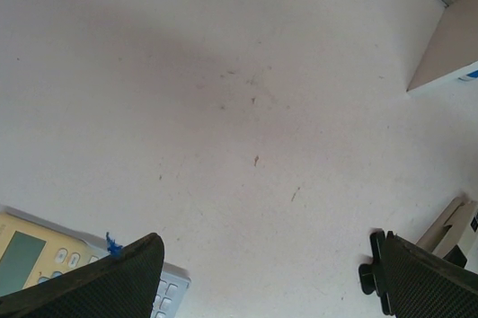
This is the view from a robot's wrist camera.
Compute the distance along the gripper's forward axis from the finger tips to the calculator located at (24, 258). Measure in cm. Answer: Approx. 5.9 cm
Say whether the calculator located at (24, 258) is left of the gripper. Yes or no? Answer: Yes
